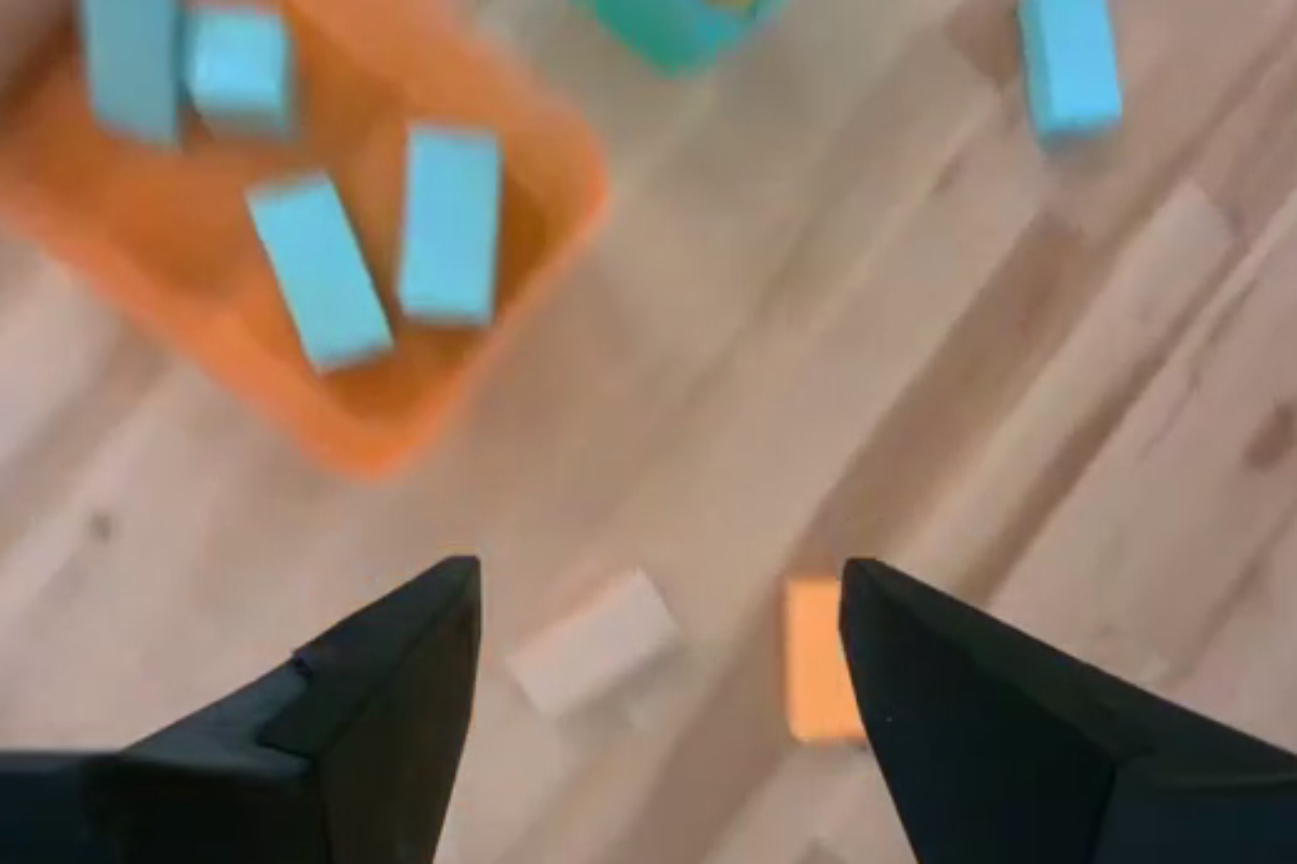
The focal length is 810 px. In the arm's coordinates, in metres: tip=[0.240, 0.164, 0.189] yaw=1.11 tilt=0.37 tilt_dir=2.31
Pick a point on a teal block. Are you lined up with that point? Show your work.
Teal block: at (1072, 58)
Spot straight below the gripper: (558, 504)
Gap right in the image ~ 0.206 m
Gap up in the image ~ 0.176 m
Image right, in the arm's axes = (cos(yaw), sin(yaw)) = (cos(1.11), sin(1.11)) = (0.445, 0.896)
Image up, in the arm's axes = (-sin(yaw), cos(yaw)) = (-0.896, 0.445)
Move = gap right * image right + gap up * image up = 0.206 * (0.445, 0.896) + 0.176 * (-0.896, 0.445) = (-0.066, 0.263) m
Goal = tip + move = (0.240, 0.164) + (-0.066, 0.263) = (0.174, 0.427) m
Distance to move = sqrt((-0.066)**2 + 0.263**2) = 0.271 m
Lined up (within 0.02 m)? 0.271 >= 0.02, so no
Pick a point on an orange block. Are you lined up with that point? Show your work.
Orange block: at (822, 702)
Spot straight below the gripper: (558, 504)
Gap right in the image ~ 0.103 m
Gap up in the image ~ -0.079 m
Image right, in the arm's axes = (cos(yaw), sin(yaw)) = (cos(1.11), sin(1.11)) = (0.445, 0.896)
Image up, in the arm's axes = (-sin(yaw), cos(yaw)) = (-0.896, 0.445)
Move = gap right * image right + gap up * image up = 0.103 * (0.445, 0.896) + (-0.079) * (-0.896, 0.445) = (0.117, 0.057) m
Goal = tip + move = (0.240, 0.164) + (0.117, 0.057) = (0.357, 0.221) m
Distance to move = sqrt(0.117**2 + 0.057**2) = 0.130 m
Lined up (within 0.02 m)? 0.130 >= 0.02, so no
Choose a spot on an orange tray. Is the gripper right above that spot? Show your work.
Orange tray: at (131, 209)
Spot straight below the gripper: (558, 504)
Gap right in the image ~ -0.150 m
Gap up in the image ~ 0.106 m
Image right, in the arm's axes = (cos(yaw), sin(yaw)) = (cos(1.11), sin(1.11)) = (0.445, 0.896)
Image up, in the arm's axes = (-sin(yaw), cos(yaw)) = (-0.896, 0.445)
Move = gap right * image right + gap up * image up = -0.150 * (0.445, 0.896) + 0.106 * (-0.896, 0.445) = (-0.162, -0.087) m
Goal = tip + move = (0.240, 0.164) + (-0.162, -0.087) = (0.078, 0.077) m
Distance to move = sqrt((-0.162)**2 + (-0.087)**2) = 0.184 m
Lined up (within 0.02 m)? 0.184 >= 0.02, so no
